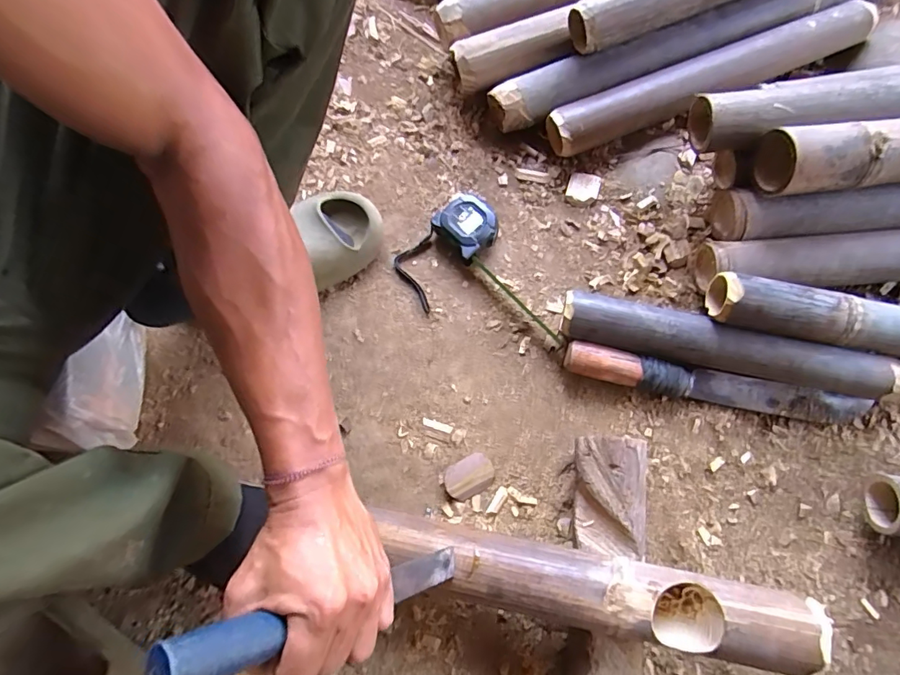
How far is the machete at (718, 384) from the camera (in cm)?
53.7
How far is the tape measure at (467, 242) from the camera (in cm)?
56.4
